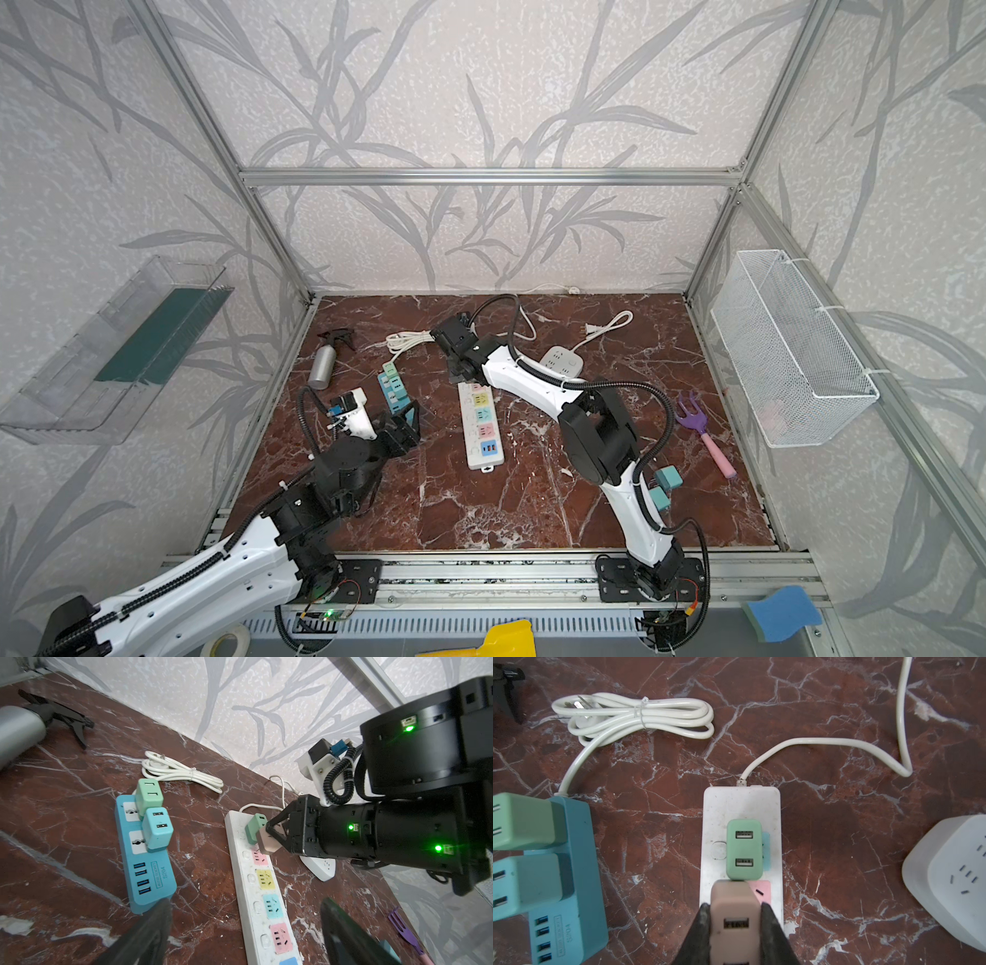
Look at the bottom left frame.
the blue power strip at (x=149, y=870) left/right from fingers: 0.122 metres left
